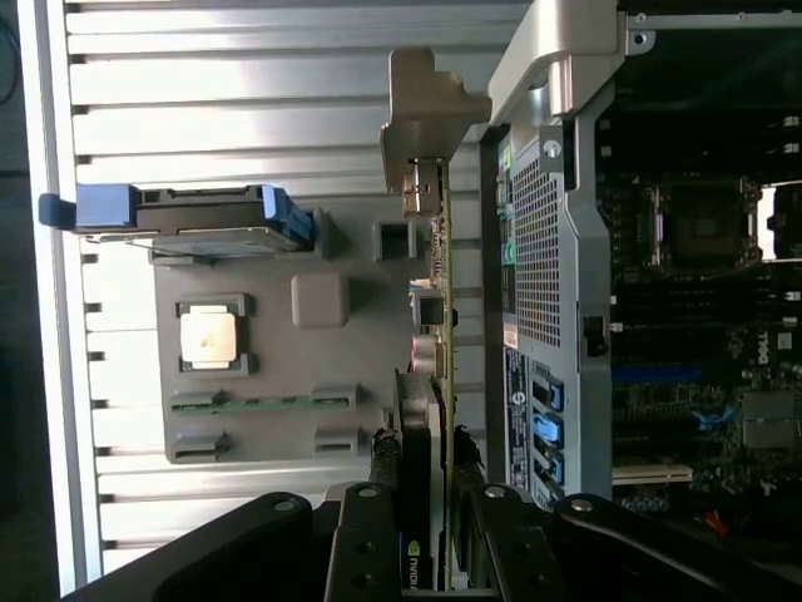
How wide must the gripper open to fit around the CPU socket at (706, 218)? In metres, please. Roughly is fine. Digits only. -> 0.08
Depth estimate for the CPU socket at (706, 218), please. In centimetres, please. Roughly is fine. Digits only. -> 39
